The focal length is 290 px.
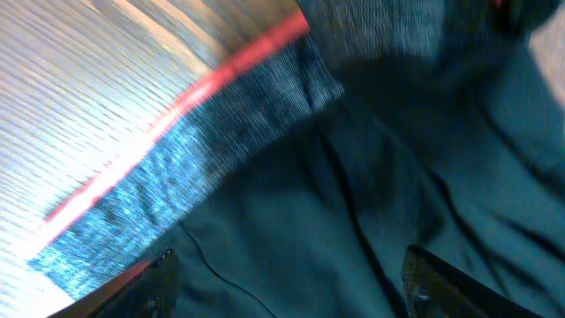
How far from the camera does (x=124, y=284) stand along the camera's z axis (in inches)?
2.63

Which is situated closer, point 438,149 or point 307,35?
point 307,35

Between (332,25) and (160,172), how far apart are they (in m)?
0.117

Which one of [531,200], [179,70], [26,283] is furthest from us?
[531,200]

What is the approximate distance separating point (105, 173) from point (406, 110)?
16.6 centimetres

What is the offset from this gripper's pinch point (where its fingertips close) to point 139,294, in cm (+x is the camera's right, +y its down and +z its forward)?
(-3.5, 0.0, -2.5)

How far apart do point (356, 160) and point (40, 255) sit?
18.5 centimetres

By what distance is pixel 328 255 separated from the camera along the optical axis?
17.6 cm

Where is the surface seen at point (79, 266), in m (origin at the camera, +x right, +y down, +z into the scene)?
(-0.118, 0.061, 0.163)

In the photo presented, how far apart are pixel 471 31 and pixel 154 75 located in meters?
0.164

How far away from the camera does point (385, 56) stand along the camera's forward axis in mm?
149

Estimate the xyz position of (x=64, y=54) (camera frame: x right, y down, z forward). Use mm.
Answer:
(-101, -48, 131)

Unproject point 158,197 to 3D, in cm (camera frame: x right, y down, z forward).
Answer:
(-6.9, 2.1, 15.7)

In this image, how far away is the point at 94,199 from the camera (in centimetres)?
15.3

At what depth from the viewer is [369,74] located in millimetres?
151

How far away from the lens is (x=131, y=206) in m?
0.156

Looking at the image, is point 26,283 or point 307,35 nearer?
point 307,35

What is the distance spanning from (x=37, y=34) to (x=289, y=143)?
0.126 metres

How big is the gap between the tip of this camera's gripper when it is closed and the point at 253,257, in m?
0.080

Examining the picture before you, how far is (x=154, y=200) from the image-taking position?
15.7 centimetres

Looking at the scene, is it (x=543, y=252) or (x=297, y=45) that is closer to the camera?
(x=297, y=45)

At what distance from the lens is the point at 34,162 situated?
0.143 metres

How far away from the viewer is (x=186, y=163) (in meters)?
0.153

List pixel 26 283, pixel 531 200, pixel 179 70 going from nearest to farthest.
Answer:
pixel 179 70 → pixel 26 283 → pixel 531 200

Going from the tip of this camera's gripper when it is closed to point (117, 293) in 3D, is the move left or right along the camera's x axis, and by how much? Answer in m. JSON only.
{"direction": "left", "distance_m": 0.036}

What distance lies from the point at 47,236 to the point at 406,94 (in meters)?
0.212

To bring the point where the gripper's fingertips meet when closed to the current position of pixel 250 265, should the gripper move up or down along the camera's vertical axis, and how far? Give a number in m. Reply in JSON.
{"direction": "down", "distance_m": 0.029}
